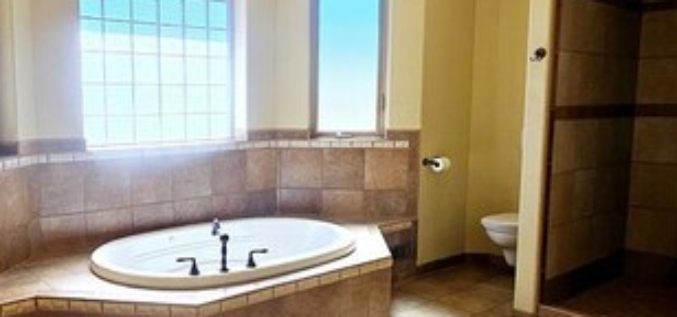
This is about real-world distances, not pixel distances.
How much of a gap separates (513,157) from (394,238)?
3.54 feet

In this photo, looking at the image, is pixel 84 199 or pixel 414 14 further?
pixel 414 14

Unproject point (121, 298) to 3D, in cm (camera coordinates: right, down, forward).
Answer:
(-89, 57, 219)

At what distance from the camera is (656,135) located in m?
3.93

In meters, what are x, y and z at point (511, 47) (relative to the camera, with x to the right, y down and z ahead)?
(1.12, -0.76, 4.19)

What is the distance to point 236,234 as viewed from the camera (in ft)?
11.2

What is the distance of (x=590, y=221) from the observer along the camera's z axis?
3.67m

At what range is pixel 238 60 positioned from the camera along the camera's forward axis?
3734 millimetres

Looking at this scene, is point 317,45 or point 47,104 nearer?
point 47,104

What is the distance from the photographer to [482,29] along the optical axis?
4.24 metres

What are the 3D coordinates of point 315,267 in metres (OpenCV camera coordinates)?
(-0.13, 0.52, 2.76)

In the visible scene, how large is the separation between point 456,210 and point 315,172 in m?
1.10

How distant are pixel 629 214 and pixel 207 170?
2.70 m

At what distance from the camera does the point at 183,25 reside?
11.4 ft

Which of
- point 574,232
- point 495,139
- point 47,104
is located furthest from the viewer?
point 495,139

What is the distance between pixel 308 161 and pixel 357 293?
1220 millimetres

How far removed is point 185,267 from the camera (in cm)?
314

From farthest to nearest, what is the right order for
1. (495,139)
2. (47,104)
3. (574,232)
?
1. (495,139)
2. (574,232)
3. (47,104)

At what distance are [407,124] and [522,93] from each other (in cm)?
85

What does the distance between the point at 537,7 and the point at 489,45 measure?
1.15 meters

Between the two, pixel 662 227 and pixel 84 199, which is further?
pixel 662 227

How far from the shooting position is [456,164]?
13.9ft

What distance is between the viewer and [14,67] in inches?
100
